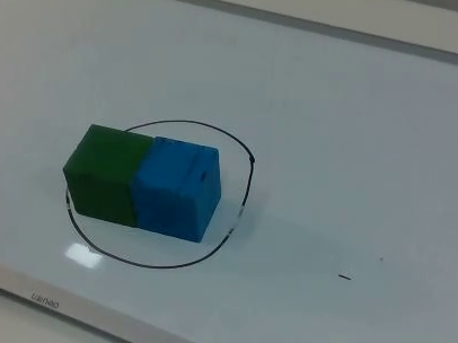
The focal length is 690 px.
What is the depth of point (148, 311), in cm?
45.5
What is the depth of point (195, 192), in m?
0.455
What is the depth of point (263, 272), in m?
0.472
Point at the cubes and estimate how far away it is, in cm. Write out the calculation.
Location: (141, 187)
Opposite edges: (165, 234), (187, 144)
Apparent span = √((187 - 165)² + (234 - 144)²) = 93 px
Real span ≈ 6.5 cm
Depth = focal length · real span / apparent span = 690 · 6.5 / 93 = 48.2 cm
